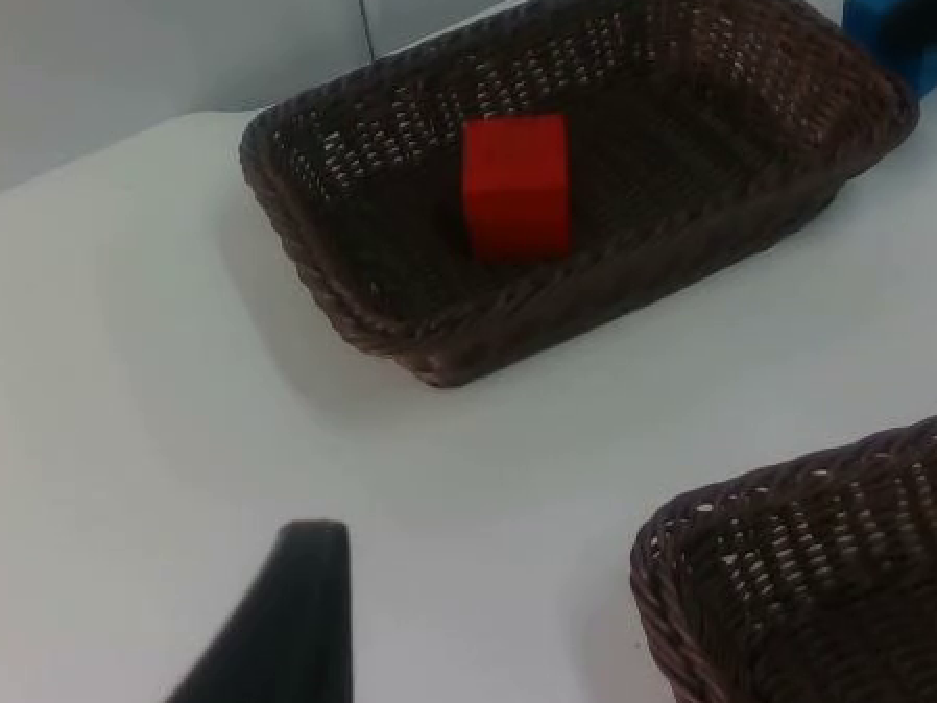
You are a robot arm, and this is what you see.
Question: If the blue cube at (925, 69) had been mistakenly moved to exactly where the small red block at (516, 174) is, which way would it need to go back in the image, left or right?
Answer: Right

Question: Which direction, right or left in the image, do you nudge the small red block at (516, 174) to move it nearer the blue cube at (925, 69)?
Answer: Right

